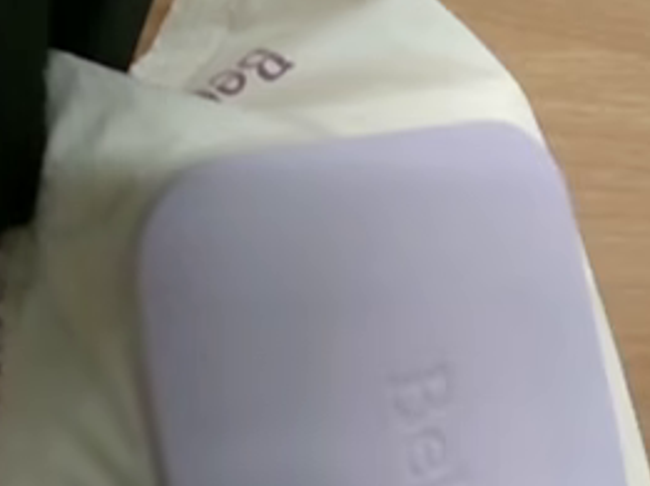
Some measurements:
depth from camera for the surface at (138, 210)
1. 0.050 metres
2. 0.174 metres
3. 0.076 metres
4. 0.115 metres
Answer: 4
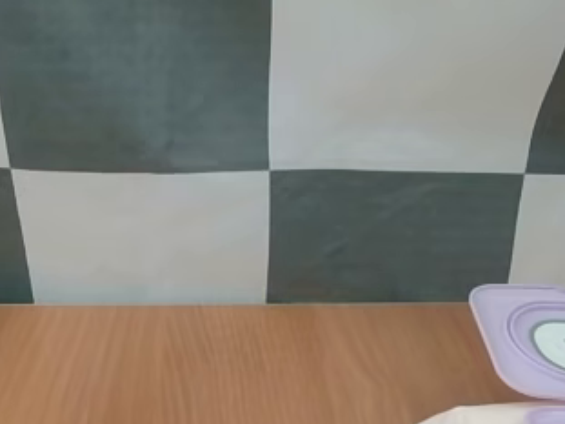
depth from camera for the surface at (427, 20)
1. 0.230 metres
2. 0.080 metres
3. 0.136 metres
4. 0.391 metres
Answer: 4
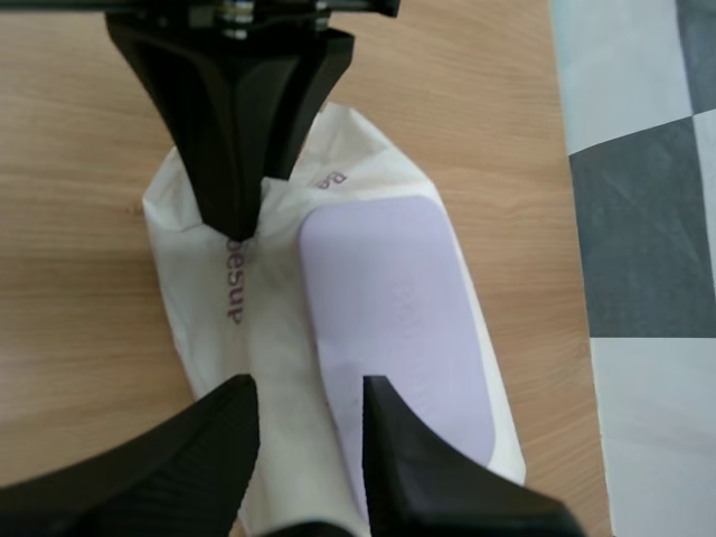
depth from camera for the surface at (37, 191)
1. 0.084 metres
2. 0.172 metres
Answer: 2
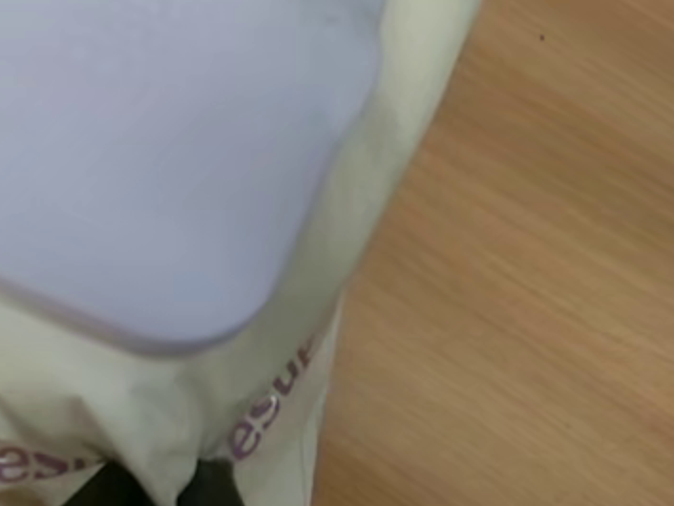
depth from camera for the surface at (207, 115)
1. 0.238 metres
2. 0.116 metres
3. 0.166 metres
4. 0.081 metres
Answer: 2
